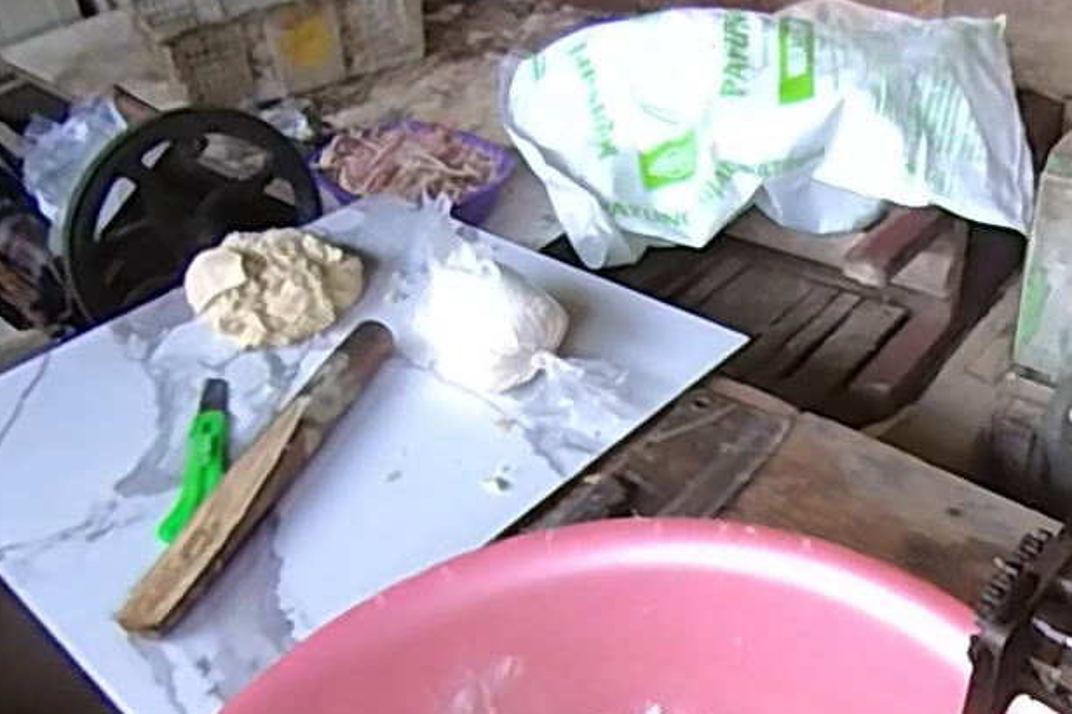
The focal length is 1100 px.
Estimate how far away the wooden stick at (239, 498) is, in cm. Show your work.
Edge pixels: (384, 324), (134, 633)
Actual span ≈ 28.1 cm
Span in the image = √((384 − 134)² + (633 − 324)²) = 397 px
Depth = focal length × actual span ÷ span in the image = 1100 × 28.1 ÷ 397 = 77.9 cm
